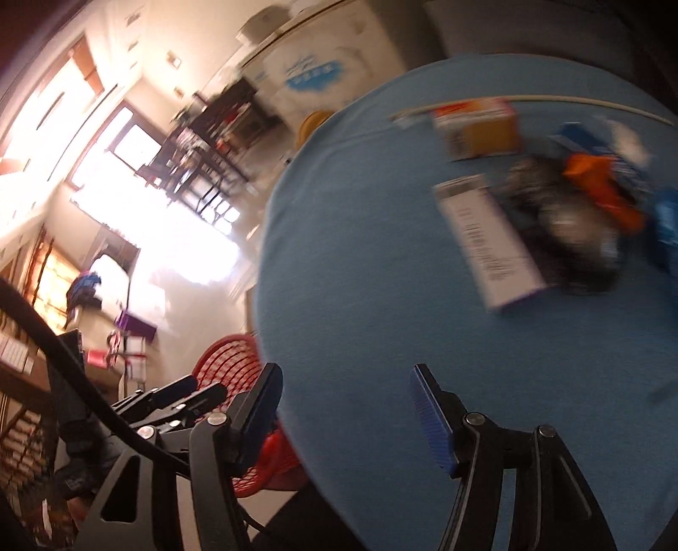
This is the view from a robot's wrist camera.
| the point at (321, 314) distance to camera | 23.4 centimetres. |
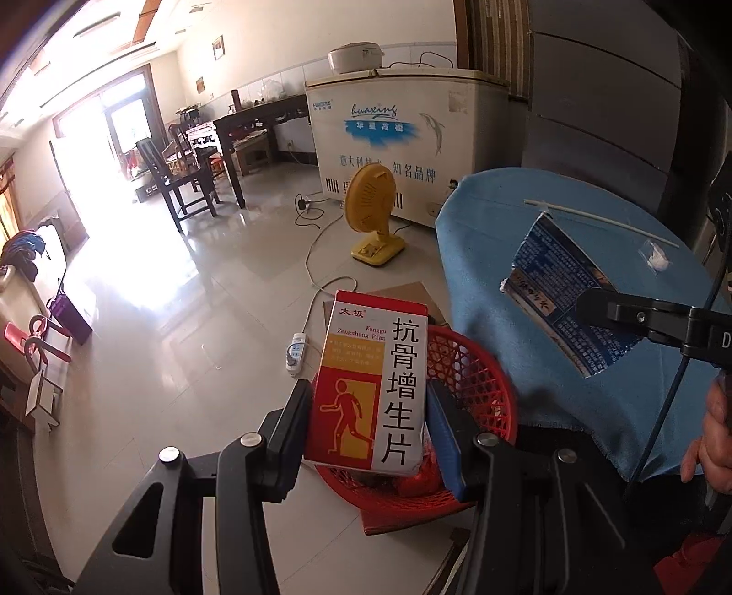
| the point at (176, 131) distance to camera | 226.4 centimetres. |
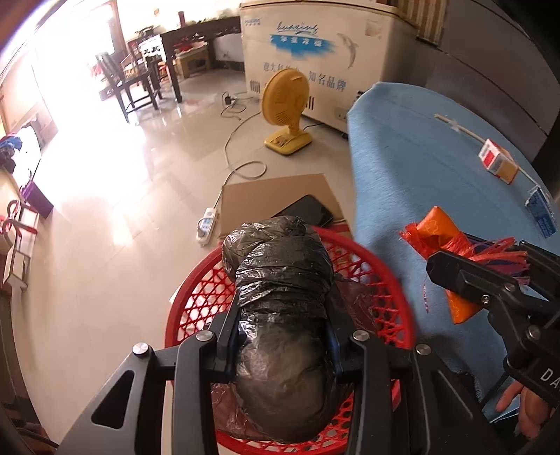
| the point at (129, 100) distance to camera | 152.3 centimetres. |
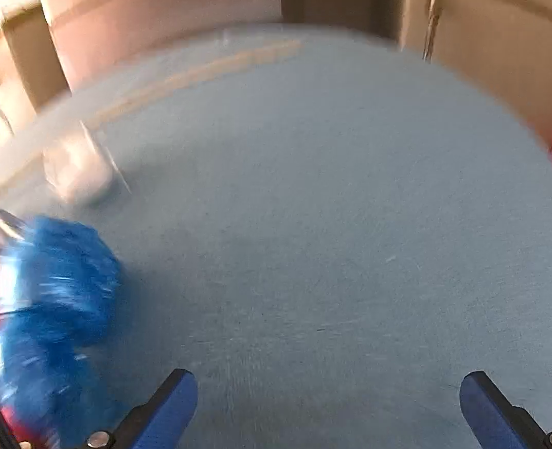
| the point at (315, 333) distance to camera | 14.6 centimetres. |
